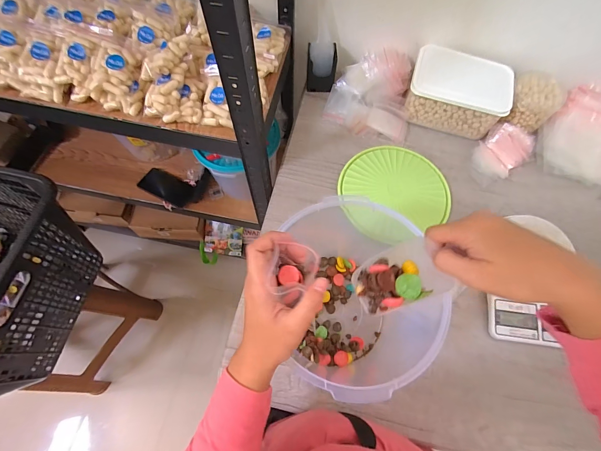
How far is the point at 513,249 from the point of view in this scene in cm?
22.7

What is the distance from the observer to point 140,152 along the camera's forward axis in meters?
0.911

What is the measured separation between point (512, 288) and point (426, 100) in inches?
19.08

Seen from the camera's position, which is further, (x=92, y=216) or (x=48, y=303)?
(x=92, y=216)

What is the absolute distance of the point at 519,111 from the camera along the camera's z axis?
1.953 ft

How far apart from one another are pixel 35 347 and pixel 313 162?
68.4 cm

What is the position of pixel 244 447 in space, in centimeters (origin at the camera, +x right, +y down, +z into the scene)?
(-4.8, 19.2, 26.5)

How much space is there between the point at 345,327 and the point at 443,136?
0.451 metres

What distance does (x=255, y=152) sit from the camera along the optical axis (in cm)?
53.6

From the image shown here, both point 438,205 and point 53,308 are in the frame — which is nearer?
point 438,205

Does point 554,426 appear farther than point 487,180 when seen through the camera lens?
No

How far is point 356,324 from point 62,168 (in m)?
0.965

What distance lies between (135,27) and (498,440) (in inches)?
34.44

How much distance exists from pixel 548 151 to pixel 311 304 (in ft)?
2.152

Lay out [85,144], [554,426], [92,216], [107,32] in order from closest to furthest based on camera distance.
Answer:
[554,426] < [107,32] < [85,144] < [92,216]

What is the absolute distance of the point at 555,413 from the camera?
45.4 centimetres

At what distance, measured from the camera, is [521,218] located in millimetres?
533

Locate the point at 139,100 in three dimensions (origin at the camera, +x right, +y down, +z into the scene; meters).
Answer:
(-0.283, -0.219, 0.536)

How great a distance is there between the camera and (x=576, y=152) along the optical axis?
612mm

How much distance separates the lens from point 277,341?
0.260 metres

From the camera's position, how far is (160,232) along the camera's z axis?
112.9cm

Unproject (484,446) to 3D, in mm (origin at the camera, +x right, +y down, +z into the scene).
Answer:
(262, 315, 436)

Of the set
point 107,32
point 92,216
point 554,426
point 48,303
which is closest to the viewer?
point 554,426
